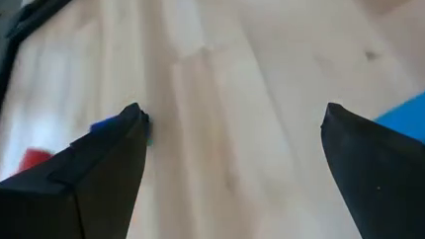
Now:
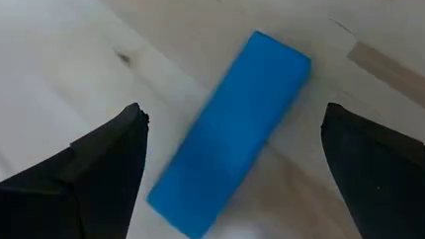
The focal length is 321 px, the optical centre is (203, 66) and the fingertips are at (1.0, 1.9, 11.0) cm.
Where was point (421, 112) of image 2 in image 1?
out of view
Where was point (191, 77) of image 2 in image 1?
[412, 79]
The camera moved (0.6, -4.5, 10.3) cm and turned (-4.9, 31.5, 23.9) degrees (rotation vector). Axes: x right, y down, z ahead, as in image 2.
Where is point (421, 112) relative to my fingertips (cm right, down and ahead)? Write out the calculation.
Match in image 1: out of view, so can't triangulate
Depth by eye ≈ 11.2 cm
Right of the camera = (x − centre x) × depth ÷ focal length = (421 − 203) × 11.2 ÷ 321 = 7.6 cm
Down from the camera = (y − centre y) × depth ÷ focal length = (112 − 66) × 11.2 ÷ 321 = 1.6 cm
From the fingertips = (right, down, depth) − fingertips = (7.6, 1.6, 11.2) − (1.0, 1.9, 11.0) = (6.6, -0.3, 0.2) cm
Is that point where the fingertips would close? no
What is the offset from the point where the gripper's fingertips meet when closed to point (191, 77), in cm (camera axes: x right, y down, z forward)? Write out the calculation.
Match in image 1: (412, 79)
Lens distortion: small
With the camera's turn undone = (412, 79) rotated by (4.9, -31.5, -23.9) degrees = (201, 12)
Parallax in y = 12 − 77 = -65 px
Pixels from centre = 12 − 66 = -54 px
Depth = (focal length × move down − pixels from centre × move ahead) ÷ parallax = (321 × (-4.5) − (-54) × 10.3) ÷ (-65) = (-1444.5 − (-556.2)) ÷ (-65) = -888.3 ÷ (-65) = 13.7 cm
Right of the camera = (x − centre x) × depth ÷ focal length = (191 − 203) × 13.7 ÷ 321 = -0.5 cm
Down from the camera = (y − centre y) × depth ÷ focal length = (77 − 66) × 13.7 ÷ 321 = 0.5 cm
From the fingertips = (right, down, depth) − fingertips = (-0.5, 0.5, 13.7) − (1.0, 1.9, 11.0) = (-1.5, -1.4, 2.7) cm
Is that point where the fingertips would close? no
